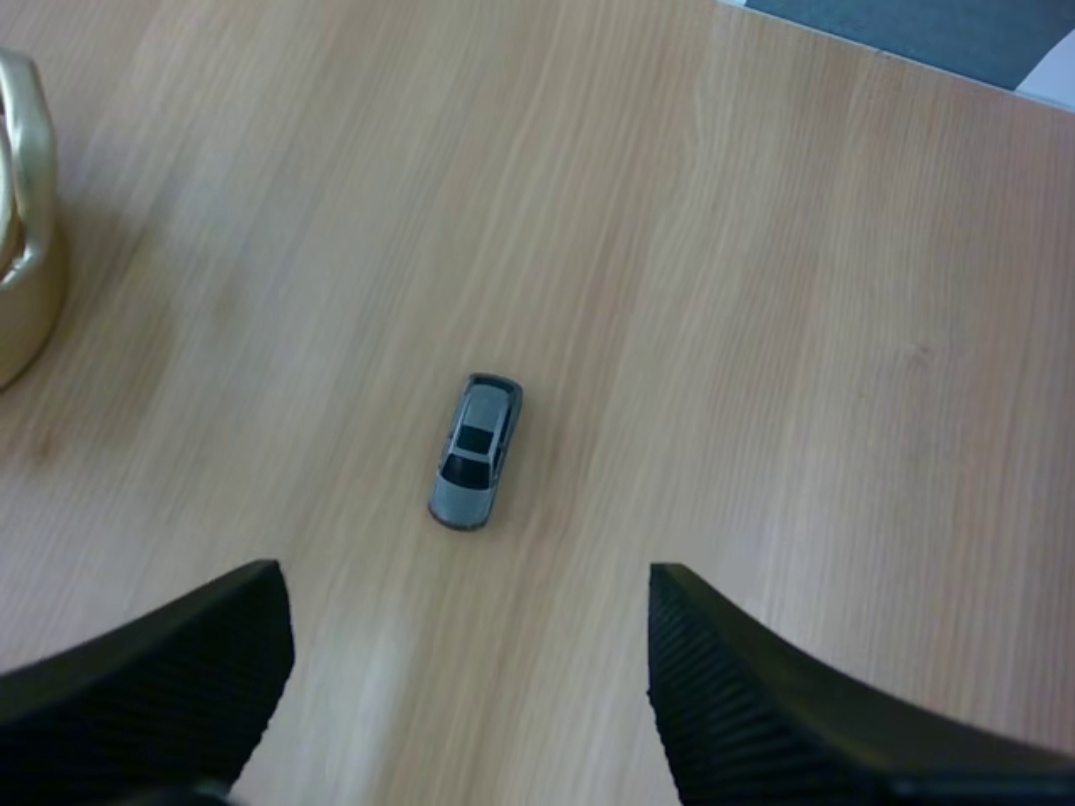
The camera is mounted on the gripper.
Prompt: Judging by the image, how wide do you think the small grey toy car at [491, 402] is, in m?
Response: ~0.024 m

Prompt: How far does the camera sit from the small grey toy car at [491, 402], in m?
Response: ~0.276 m

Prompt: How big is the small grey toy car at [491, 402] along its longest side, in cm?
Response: ~6.7 cm

